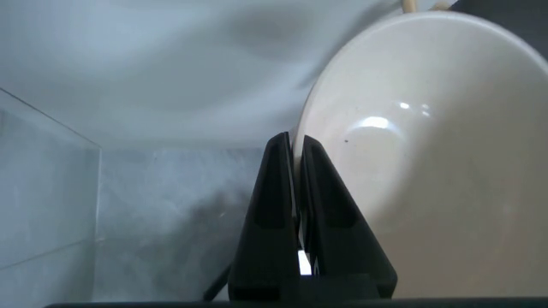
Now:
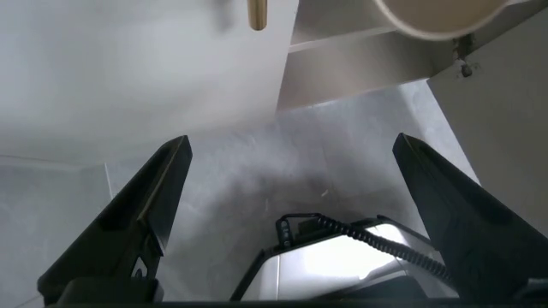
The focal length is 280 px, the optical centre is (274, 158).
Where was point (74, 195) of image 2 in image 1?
[77, 171]
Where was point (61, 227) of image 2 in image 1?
[63, 198]
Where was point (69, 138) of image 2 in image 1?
[123, 123]
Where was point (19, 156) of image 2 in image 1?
[66, 127]
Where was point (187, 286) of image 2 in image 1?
[152, 279]
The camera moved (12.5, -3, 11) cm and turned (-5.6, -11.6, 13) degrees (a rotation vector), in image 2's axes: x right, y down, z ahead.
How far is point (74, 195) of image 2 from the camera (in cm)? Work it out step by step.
Match in image 1: (77, 171)
Lens distortion: small
Without the rotation = (77, 171) rotated by (5.6, 11.6, -13) degrees = (157, 177)
Disparity in x = 157 - 74 = 83 px
Pixels from centre = 157 - 274 = -117 px
Depth = (focal length * move right - pixels from centre * move ahead) / disparity = (280 * 12.5 - (-117) * 11) / 83 = (3500 - (-1287)) / 83 = 4787 / 83 = 57.7 cm
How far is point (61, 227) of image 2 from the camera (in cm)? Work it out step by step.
Match in image 1: (63, 198)
Lens distortion: small
Without the rotation = (63, 198) rotated by (5.6, 11.6, -13) degrees = (152, 202)
Disparity in x = 152 - 61 = 91 px
Pixels from centre = 152 - 274 = -122 px
Depth = (focal length * move right - pixels from centre * move ahead) / disparity = (280 * 12.5 - (-122) * 11) / 91 = (3500 - (-1342)) / 91 = 4842 / 91 = 53.2 cm
